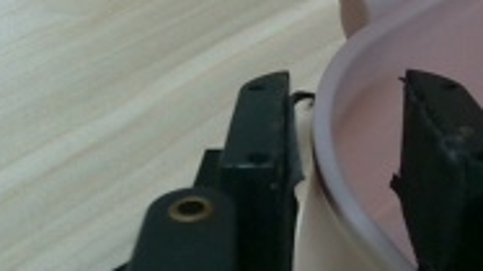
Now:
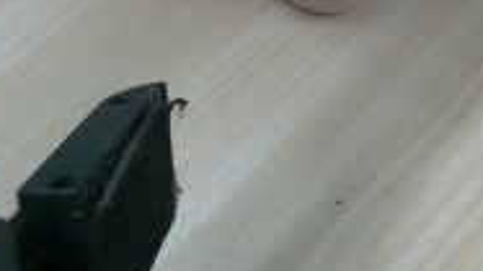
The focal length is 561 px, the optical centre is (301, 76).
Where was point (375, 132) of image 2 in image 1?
out of view
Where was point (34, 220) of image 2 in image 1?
on the gripper
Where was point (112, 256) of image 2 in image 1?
on the gripper
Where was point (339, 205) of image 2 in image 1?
out of view
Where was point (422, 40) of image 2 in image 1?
out of view
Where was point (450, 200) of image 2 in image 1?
out of view
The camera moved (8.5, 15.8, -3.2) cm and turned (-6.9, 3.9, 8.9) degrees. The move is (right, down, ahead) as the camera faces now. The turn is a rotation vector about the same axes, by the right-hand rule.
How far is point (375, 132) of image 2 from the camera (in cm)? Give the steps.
Match in image 1: out of view, so can't triangulate
Depth by eye: about 17.4 cm
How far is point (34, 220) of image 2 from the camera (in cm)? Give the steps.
Match in image 1: it moves with the camera, so can't triangulate
Depth by eye: about 6.6 cm
